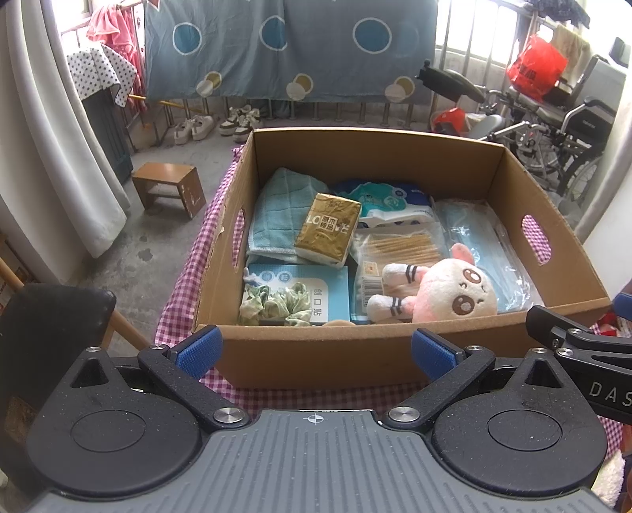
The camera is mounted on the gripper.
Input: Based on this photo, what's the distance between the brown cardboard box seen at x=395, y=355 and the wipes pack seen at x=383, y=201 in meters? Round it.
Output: 0.22 m.
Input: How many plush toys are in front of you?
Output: There is one plush toy.
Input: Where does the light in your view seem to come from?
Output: Bright daylight from the windows at the back.
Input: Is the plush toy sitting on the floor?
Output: No, it's in the box.
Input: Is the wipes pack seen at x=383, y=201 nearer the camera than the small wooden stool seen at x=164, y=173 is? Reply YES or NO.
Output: YES.
